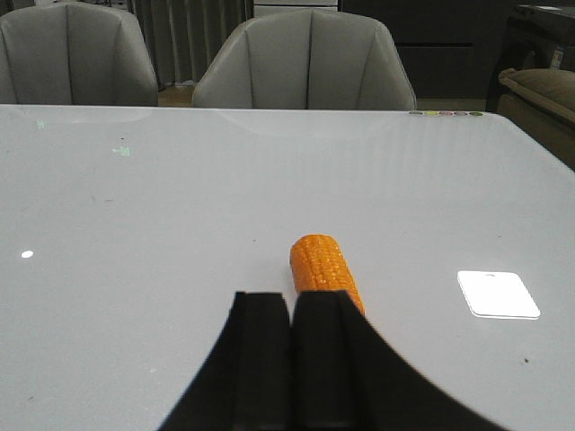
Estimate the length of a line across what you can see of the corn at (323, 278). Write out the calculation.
Actual span ≈ 4.6 cm
Edge pixels: (296, 288), (349, 269)
Span in the image = √((349 − 296)² + (288 − 269)²) = 56 px
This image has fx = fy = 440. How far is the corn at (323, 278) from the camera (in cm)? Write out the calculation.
Depth = focal length × actual span ÷ span in the image = 440 × 4.6 ÷ 56 = 36.1 cm
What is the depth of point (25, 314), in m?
0.362
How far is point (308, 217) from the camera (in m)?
0.503
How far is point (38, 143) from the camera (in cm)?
69.2
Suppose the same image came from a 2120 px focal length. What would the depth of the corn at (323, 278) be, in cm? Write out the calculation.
Depth = focal length × actual span ÷ span in the image = 2120 × 4.6 ÷ 56 = 174.1 cm
